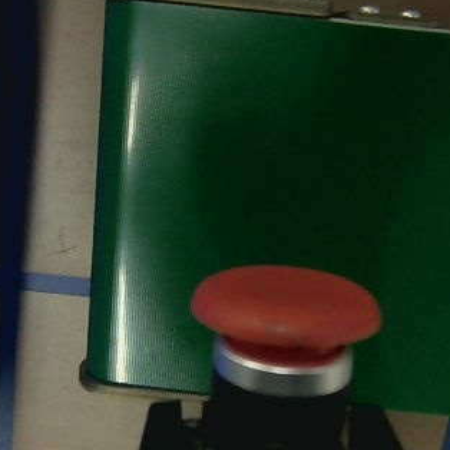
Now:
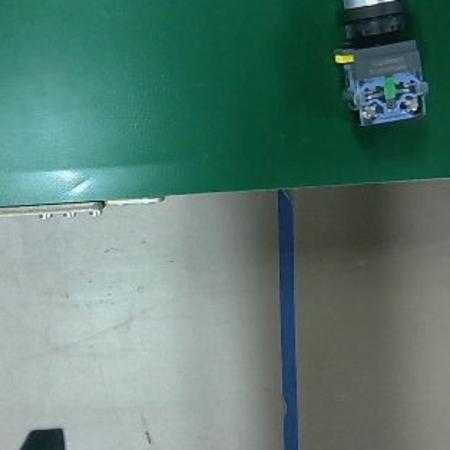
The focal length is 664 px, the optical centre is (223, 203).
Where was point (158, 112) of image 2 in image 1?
[383, 303]
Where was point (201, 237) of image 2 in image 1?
hidden
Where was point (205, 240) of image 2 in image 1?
hidden
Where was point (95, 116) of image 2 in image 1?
hidden
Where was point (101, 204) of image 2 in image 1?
hidden
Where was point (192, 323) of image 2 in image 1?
out of view
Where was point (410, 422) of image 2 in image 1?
out of view
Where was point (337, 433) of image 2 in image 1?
out of view
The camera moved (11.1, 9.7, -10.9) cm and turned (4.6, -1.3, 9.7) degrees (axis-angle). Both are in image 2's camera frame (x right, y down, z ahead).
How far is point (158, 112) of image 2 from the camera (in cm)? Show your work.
Match in image 1: (383, 303)
Lens distortion: small
With the camera's turn undone = (383, 303) rotated by (-4.6, 1.3, -9.7) degrees = (421, 328)
Parallax in x = 421 − 158 = 263 px
Pixels from centre = 421 − 223 = 198 px
Depth = (focal length × move right − pixels from centre × move ahead) / parallax = (664 × 11.1 − 198 × (-10.9)) / 263 = (7370.4 − (-2158.2)) / 263 = 9528.6 / 263 = 36.2 cm
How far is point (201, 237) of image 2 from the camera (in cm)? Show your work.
Match in image 1: hidden, so can't triangulate
Depth ≈ 44.8 cm
